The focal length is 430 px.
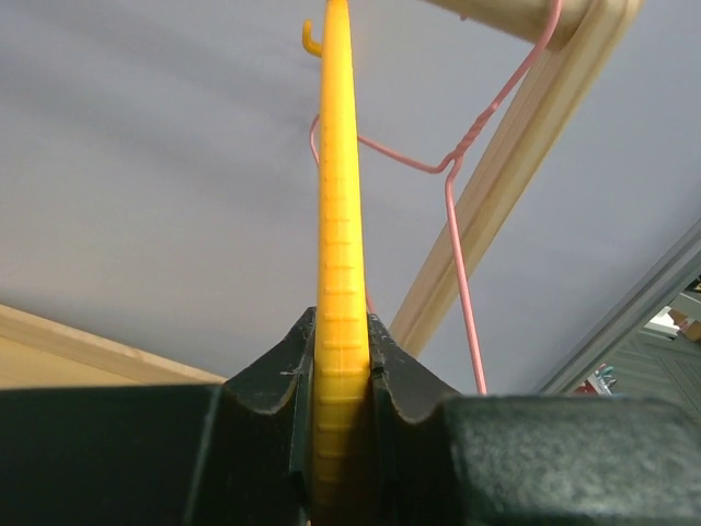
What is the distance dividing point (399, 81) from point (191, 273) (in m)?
0.34

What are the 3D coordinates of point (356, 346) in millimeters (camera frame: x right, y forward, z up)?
(1, 97, -18)

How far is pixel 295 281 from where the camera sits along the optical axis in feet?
1.77

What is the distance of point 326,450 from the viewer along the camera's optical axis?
0.280ft

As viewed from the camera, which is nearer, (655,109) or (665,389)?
(655,109)

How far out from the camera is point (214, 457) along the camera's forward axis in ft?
0.12

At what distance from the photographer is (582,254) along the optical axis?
51.7 cm

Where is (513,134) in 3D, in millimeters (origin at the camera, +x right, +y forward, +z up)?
(80, 211, 66)

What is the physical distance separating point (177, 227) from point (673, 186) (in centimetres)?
55.3

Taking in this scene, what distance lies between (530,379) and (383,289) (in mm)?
304

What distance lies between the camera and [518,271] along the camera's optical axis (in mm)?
532

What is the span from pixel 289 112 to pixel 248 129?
46 millimetres

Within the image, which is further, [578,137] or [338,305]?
[578,137]

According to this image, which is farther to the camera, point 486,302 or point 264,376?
point 486,302

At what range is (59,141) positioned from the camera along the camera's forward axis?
42.6 centimetres

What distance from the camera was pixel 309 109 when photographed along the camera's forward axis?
40.7cm

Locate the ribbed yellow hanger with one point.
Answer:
(340, 219)

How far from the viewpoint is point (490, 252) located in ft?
1.69
